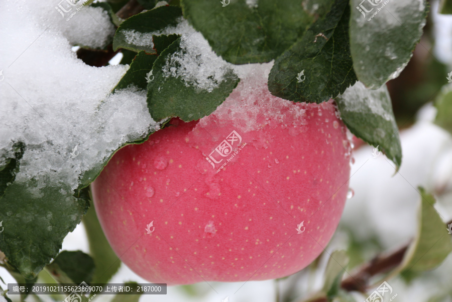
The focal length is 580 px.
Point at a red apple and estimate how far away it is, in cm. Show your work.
Pixel: (232, 195)
Edges: (104, 229), (349, 153)
Apparent span = √((349 − 104)² + (229 − 153)²) = 257 px
Actual span ≈ 8.5 cm
Depth = focal length × actual span ÷ apparent span = 580 × 8.5 ÷ 257 = 19.2 cm
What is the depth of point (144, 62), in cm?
18.1
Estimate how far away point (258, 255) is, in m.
0.20
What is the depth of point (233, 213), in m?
0.19
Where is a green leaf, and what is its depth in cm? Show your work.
Pixel: (183, 92)
Edges: (148, 88), (226, 96)
Apparent span = √((226 − 148)² + (96 − 88)²) = 78 px
Actual span ≈ 2.4 cm
Depth = focal length × actual span ÷ apparent span = 580 × 2.4 ÷ 78 = 17.8 cm
